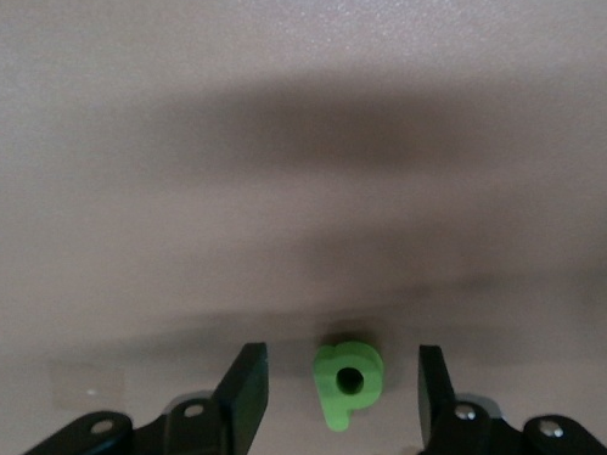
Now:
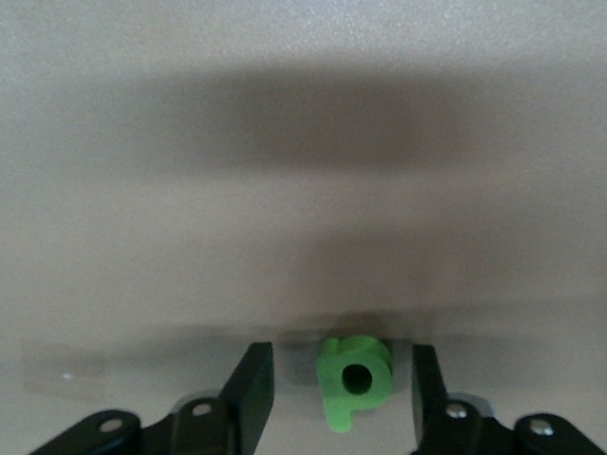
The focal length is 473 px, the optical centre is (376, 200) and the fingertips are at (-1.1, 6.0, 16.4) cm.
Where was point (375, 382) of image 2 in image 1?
[366, 383]
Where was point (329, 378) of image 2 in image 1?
[324, 381]
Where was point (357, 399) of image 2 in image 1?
[351, 399]
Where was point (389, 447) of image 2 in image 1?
[387, 443]
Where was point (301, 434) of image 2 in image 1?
[301, 432]
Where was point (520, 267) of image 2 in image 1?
[500, 261]
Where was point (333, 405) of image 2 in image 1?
[330, 405]
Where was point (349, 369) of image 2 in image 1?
[342, 372]
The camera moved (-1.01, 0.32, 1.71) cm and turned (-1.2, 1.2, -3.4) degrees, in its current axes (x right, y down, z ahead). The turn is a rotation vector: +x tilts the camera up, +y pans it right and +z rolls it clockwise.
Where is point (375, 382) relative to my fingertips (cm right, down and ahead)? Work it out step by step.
Same point in image 1: (366, 383)
Lens distortion: small
With the camera's turn undone = (366, 383) rotated by (1.2, -1.2, 3.4) degrees = (346, 371)
Disparity in x = 346 - 375 = -29 px
Pixels from centre = 346 - 376 = -30 px
Depth = (focal length * move right - pixels from centre * move ahead) / disparity = (473 * (-1.01) - (-30) * 1.71) / (-29) = (-477.73 - (-51.3)) / (-29) = -426.43 / (-29) = 14.7 cm
Right of the camera = (x - centre x) * depth / focal length = (375 - 376) * 14.7 / 473 = 0.0 cm
Down from the camera = (y - centre y) * depth / focal length = (382 - 200) * 14.7 / 473 = 5.7 cm
Offset = (right, down, depth) - fingertips = (0.0, 5.7, 14.7) - (-1.1, 6.0, 16.4) = (1.1, -0.3, -1.7) cm
Between the fingers? yes
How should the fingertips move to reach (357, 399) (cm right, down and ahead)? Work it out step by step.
Same point in image 1: (351, 399)
Lens distortion: small
With the camera's turn undone = (351, 399) rotated by (1.2, -1.2, 3.4) degrees = (330, 386)
Disparity in x = 330 - 357 = -27 px
Pixels from centre = 330 - 376 = -46 px
Depth = (focal length * move right - pixels from centre * move ahead) / disparity = (473 * (-1.01) - (-46) * 1.71) / (-27) = (-477.73 - (-78.66)) / (-27) = -399.07 / (-27) = 14.8 cm
Right of the camera = (x - centre x) * depth / focal length = (357 - 376) * 14.8 / 473 = -0.6 cm
Down from the camera = (y - centre y) * depth / focal length = (399 - 200) * 14.8 / 473 = 6.2 cm
Offset = (right, down, depth) - fingertips = (-0.6, 6.2, 14.8) - (-1.1, 6.0, 16.4) = (0.5, 0.2, -1.6) cm
Between the fingers? yes
